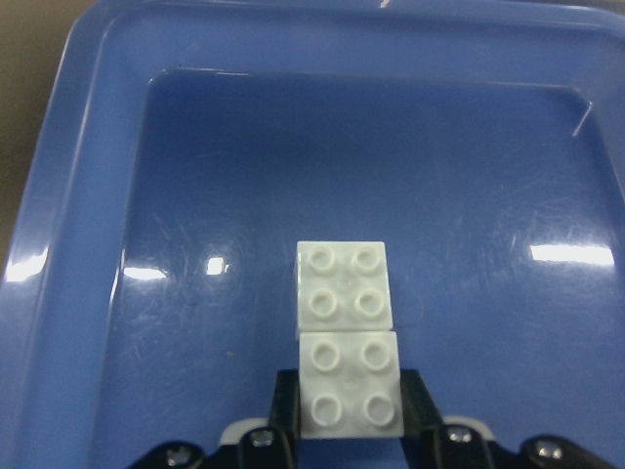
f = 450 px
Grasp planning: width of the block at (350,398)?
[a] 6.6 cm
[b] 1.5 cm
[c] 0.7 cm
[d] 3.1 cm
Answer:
d
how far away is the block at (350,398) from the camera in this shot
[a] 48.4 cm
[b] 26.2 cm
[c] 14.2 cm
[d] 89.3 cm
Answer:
c
